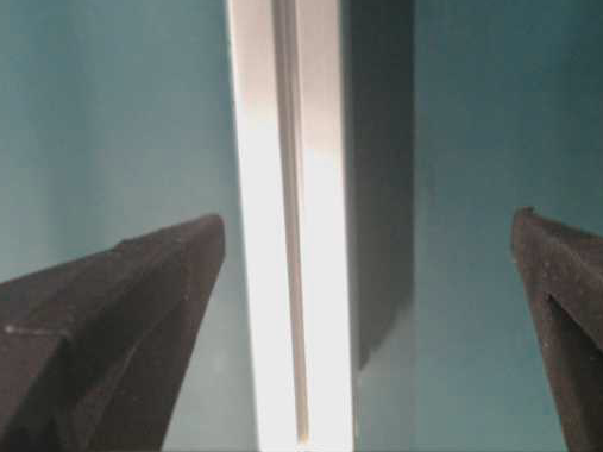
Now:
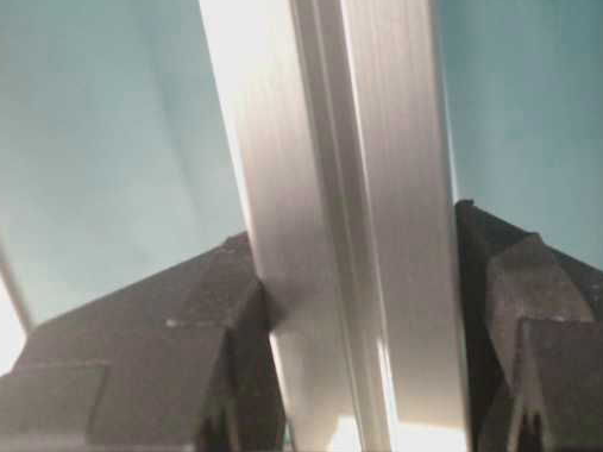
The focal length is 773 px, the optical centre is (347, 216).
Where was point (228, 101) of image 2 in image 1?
moved
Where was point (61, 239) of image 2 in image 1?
out of view
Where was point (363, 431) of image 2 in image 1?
out of view
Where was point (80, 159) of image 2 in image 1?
out of view
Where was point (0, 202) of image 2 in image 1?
out of view
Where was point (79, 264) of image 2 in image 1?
out of view
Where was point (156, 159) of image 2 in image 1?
out of view
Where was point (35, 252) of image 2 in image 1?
out of view
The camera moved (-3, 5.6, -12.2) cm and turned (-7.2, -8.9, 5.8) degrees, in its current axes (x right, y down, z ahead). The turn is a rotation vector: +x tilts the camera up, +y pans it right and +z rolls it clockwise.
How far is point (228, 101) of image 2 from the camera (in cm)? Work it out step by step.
Same point in image 1: it moved, so can't triangulate
Depth by eye: about 10.9 cm
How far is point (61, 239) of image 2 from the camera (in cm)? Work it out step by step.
Same point in image 1: out of view, so can't triangulate
Depth by eye: about 46.4 cm
